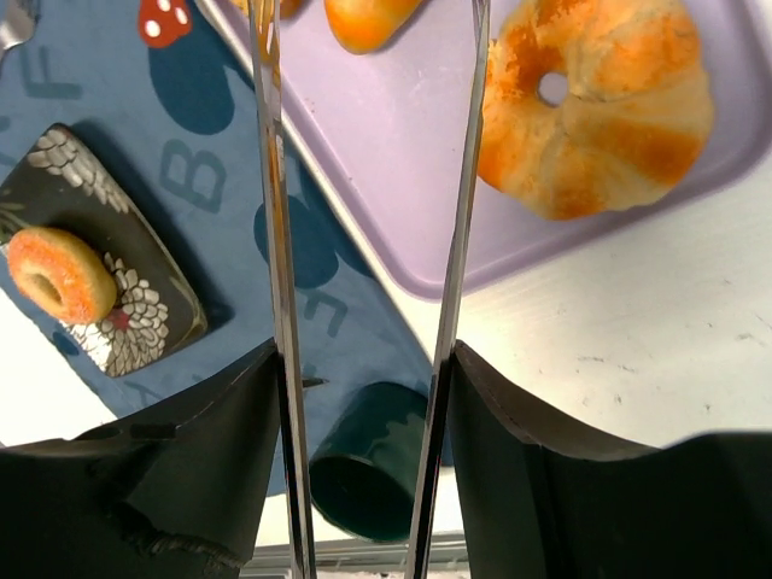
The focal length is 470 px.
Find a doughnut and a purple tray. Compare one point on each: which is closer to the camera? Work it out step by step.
Doughnut: at (629, 132), depth ≈ 19.7 cm
Purple tray: at (379, 120), depth ≈ 28.1 cm
Depths: 19.7 < 28.1
Closer: doughnut
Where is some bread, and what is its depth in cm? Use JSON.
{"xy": [363, 24], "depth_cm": 23.4}
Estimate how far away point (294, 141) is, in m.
0.306
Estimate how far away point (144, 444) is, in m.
0.068
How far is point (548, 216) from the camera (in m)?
0.244
